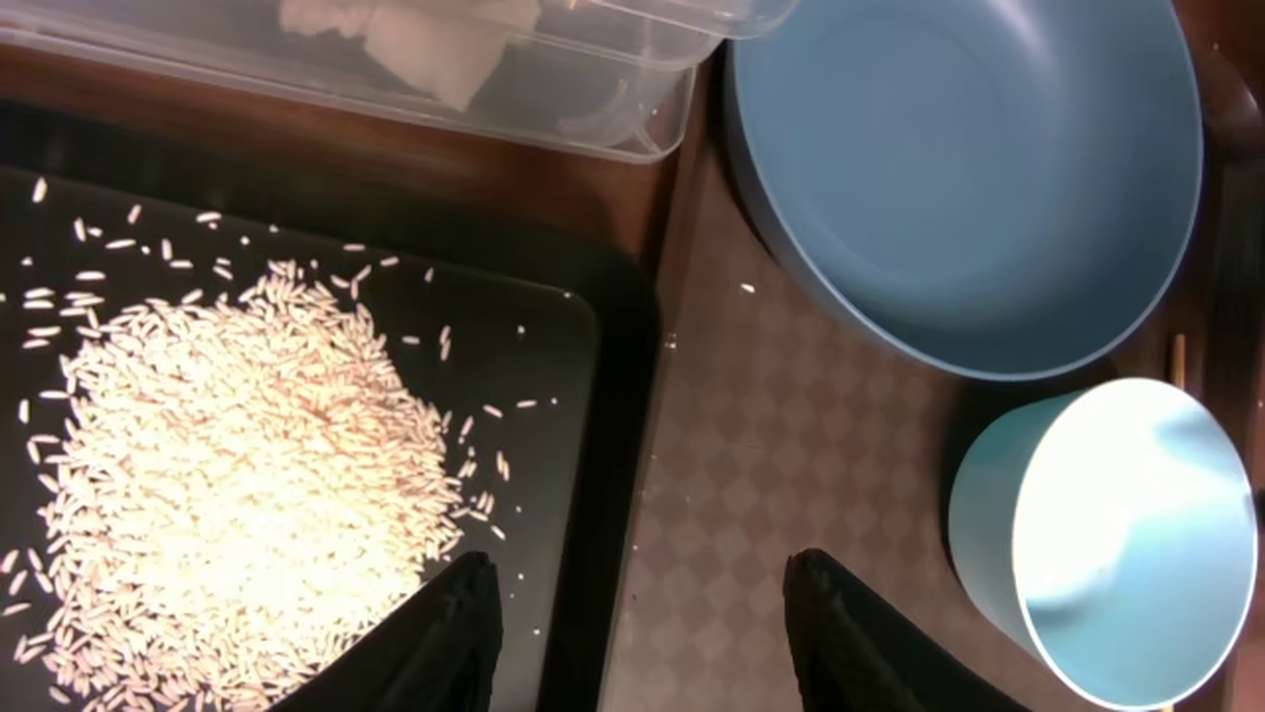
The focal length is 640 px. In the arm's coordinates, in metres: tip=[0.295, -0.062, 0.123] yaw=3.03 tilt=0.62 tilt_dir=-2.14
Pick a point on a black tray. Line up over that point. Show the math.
Black tray: pixel (524, 275)
Spot straight below the gripper: (520, 486)
Gap right in the image ≈ -0.002 m
Gap up in the image ≈ 0.072 m
Image right, in the arm's axes = (cos(yaw), sin(yaw)) = (cos(3.03), sin(3.03)) = (-0.994, 0.111)
Image up, in the arm's axes = (-sin(yaw), cos(yaw)) = (-0.111, -0.994)
Move = gap right * image right + gap up * image up = -0.002 * (-0.994, 0.111) + 0.072 * (-0.111, -0.994) = (-0.006, -0.072) m
Target = tip + move = (0.295, -0.062) + (-0.006, -0.072) = (0.289, -0.134) m
Distance to move = sqrt((-0.006)^2 + (-0.072)^2) = 0.072 m
Lined up before moving (within 0.02 m)? 0.072 >= 0.02, so no
